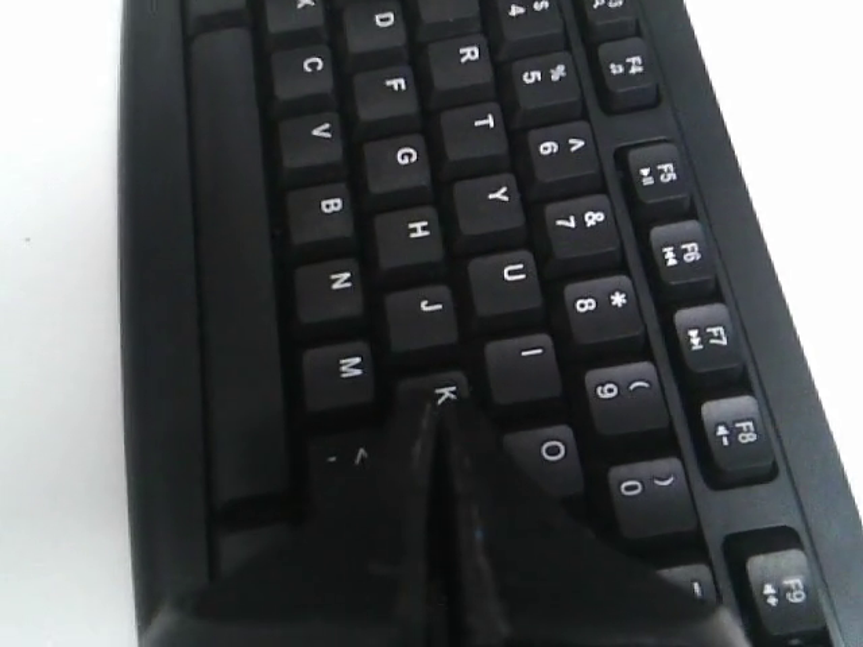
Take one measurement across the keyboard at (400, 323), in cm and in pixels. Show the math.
Physical size ≈ 14.6 cm
Edge pixels: (123, 323), (790, 323)
Apparent size = 790 − 123 = 667 px
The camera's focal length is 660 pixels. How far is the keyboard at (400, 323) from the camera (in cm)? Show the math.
Depth = focal length × physical size ÷ apparent size = 660 × 14.6 ÷ 667 = 14.4 cm
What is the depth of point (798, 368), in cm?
13.7
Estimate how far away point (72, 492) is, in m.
0.153
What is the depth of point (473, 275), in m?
0.143
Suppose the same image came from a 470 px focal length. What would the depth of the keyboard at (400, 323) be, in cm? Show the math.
Depth = focal length × physical size ÷ apparent size = 470 × 14.6 ÷ 667 = 10.3 cm
